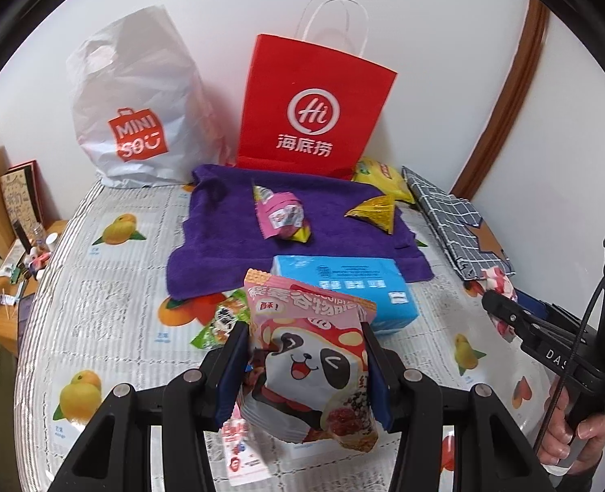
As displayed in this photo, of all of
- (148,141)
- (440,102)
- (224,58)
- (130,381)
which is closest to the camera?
(130,381)

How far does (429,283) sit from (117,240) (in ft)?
1.60

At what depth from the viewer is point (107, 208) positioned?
30.9 cm

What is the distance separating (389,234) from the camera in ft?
1.38

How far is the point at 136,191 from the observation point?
0.36 metres

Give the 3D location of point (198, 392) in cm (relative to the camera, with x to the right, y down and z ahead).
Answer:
(-3.3, 4.6, 6.4)

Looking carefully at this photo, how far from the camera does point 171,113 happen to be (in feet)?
0.93

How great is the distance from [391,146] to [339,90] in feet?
0.94

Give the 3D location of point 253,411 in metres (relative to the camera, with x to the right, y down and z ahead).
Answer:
(-0.018, 0.061, 0.077)

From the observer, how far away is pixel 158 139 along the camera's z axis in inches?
12.05

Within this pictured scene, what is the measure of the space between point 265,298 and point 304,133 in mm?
353

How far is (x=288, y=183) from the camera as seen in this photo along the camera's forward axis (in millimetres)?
436

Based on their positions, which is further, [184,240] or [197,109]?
[197,109]

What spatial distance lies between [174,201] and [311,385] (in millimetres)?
371

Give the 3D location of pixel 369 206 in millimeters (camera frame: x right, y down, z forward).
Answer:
(113, -68, 410)

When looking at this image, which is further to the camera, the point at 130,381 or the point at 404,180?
the point at 404,180

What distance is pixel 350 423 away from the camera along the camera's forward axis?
2.82 inches

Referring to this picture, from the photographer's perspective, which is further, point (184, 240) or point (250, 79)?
point (250, 79)

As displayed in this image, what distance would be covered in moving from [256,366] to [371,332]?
0.166 ft

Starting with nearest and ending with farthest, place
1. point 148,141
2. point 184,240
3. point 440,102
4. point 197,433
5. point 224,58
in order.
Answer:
point 197,433
point 184,240
point 148,141
point 224,58
point 440,102

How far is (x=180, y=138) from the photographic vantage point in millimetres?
318

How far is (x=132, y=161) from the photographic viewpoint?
1.042 feet

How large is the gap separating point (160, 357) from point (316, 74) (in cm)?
42.4
